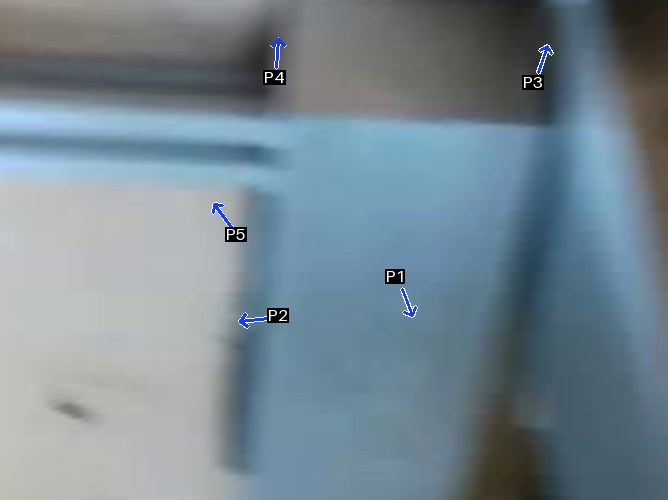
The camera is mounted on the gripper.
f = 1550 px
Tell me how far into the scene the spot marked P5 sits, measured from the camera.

22.4 inches

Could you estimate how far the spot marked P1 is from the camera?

19.7 inches

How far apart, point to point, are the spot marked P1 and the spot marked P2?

4.8 inches

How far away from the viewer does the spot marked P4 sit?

19.7 inches

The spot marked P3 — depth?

18.4 inches

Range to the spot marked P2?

23.9 inches

